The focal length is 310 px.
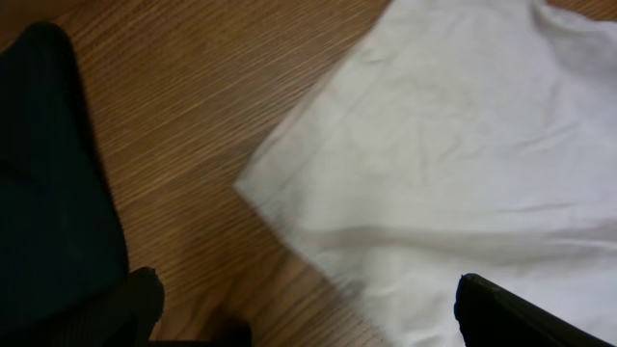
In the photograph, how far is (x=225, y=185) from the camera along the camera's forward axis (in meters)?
0.249

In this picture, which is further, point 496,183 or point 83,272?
point 496,183

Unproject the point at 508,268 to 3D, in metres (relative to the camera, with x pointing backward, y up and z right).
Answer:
(-0.248, -0.076, 0.159)

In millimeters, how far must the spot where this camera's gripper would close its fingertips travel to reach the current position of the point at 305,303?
164

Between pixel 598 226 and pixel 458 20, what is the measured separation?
202 millimetres

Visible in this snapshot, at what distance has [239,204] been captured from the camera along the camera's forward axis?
0.248 metres

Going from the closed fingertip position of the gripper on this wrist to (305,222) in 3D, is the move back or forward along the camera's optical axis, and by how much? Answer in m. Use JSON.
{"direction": "forward", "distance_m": 0.153}

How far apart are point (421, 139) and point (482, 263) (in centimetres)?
11.0

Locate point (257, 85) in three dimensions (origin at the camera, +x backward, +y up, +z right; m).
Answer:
(-0.253, 0.072, -0.042)

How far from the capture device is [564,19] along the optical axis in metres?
0.259

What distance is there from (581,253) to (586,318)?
0.051 metres

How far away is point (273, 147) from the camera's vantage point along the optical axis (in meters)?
0.251

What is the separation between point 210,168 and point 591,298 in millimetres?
321

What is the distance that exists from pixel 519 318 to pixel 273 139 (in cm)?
20.7

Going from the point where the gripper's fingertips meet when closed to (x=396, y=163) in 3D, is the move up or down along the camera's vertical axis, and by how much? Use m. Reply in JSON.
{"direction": "up", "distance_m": 0.042}

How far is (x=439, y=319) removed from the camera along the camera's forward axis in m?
0.245

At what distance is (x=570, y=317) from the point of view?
0.809 feet

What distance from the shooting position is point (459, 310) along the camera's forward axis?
3.69 inches

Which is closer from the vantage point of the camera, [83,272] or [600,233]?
[83,272]

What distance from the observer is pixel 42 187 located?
0.766ft

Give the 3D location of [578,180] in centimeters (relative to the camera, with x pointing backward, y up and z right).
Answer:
(-25.2, -0.6, 21.9)

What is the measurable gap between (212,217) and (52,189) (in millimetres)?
119

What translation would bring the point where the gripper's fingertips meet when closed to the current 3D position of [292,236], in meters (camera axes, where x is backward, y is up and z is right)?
(-0.152, -0.016, -0.012)

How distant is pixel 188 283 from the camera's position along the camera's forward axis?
9.62 inches
